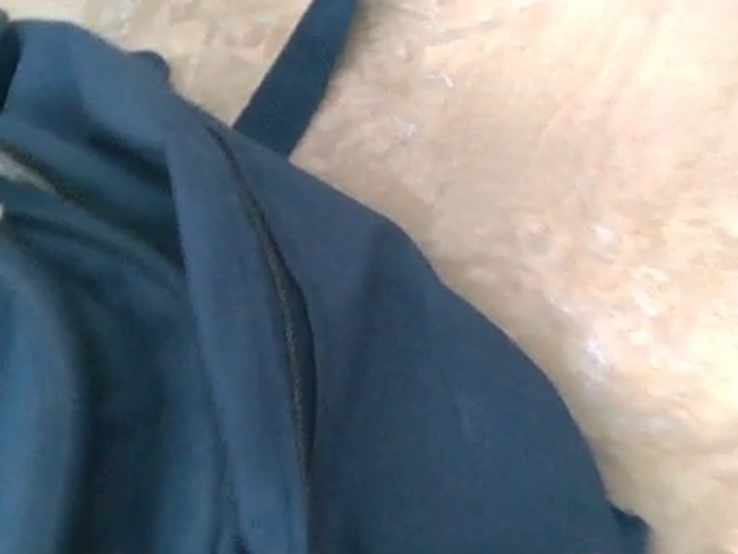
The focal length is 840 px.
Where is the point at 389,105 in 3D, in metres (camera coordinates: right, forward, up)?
(0.005, 0.232, 0.047)

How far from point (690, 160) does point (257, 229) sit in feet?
0.322

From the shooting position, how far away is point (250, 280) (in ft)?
0.507

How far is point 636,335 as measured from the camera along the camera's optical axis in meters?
0.187

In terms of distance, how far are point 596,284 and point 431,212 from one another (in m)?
0.048

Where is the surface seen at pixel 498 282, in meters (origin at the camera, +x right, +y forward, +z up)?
(0.031, 0.206, -0.001)

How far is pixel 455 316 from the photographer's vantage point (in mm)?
178

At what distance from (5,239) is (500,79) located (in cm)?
12.5

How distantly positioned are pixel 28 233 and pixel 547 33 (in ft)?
0.435

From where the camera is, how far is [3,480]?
148 mm

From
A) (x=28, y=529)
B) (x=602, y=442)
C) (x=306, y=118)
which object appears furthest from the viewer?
(x=306, y=118)

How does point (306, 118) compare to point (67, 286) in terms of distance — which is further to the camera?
point (306, 118)

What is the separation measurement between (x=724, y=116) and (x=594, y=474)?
8.5 cm

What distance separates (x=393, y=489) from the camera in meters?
0.154

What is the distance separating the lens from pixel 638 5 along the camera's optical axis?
0.201 metres

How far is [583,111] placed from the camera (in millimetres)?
203

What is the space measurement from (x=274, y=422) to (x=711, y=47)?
13.2 cm

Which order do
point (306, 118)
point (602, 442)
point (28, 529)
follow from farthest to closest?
1. point (306, 118)
2. point (602, 442)
3. point (28, 529)

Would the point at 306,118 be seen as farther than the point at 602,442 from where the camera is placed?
Yes

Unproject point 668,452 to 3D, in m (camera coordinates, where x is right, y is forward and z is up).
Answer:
(0.064, 0.179, -0.038)

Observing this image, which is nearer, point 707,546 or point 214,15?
point 707,546

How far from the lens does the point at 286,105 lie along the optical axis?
243 millimetres

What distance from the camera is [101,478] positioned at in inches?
5.82
